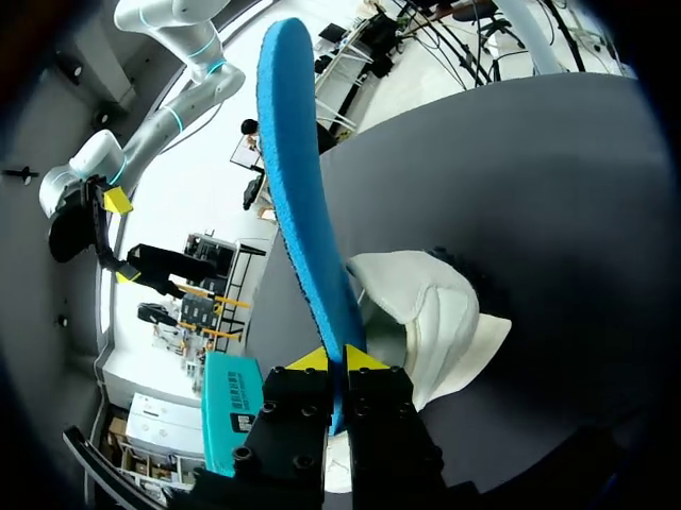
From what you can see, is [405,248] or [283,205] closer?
[283,205]

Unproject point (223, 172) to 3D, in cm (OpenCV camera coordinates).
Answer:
(-151.7, -116.7, 254.1)

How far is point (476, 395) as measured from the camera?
0.429ft

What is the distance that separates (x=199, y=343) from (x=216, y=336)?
74.3cm

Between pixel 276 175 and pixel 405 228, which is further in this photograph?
pixel 405 228

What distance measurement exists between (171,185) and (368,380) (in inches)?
128.12

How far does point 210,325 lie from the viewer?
2.418 metres

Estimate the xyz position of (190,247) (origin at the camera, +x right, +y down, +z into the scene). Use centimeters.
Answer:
(-174.9, -16.1, 225.4)

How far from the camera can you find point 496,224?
163mm

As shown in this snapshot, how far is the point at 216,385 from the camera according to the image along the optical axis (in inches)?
16.54

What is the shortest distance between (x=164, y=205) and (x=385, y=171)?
309.4 centimetres

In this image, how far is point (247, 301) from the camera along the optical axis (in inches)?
120.76

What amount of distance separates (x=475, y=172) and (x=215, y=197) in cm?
304.1

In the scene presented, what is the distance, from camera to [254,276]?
3.068 metres

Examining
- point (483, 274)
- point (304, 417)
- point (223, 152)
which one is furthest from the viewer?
point (223, 152)

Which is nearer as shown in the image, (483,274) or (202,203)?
(483,274)

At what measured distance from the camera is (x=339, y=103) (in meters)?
3.014

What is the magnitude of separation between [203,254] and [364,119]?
2.573 m

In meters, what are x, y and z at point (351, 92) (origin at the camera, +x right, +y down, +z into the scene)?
(0.225, -2.870, 3.059)

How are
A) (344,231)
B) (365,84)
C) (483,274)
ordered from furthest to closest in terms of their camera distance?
1. (365,84)
2. (344,231)
3. (483,274)

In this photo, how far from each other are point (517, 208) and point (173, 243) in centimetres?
325.5

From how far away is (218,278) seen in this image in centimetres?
239.3

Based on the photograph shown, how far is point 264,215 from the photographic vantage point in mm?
2690
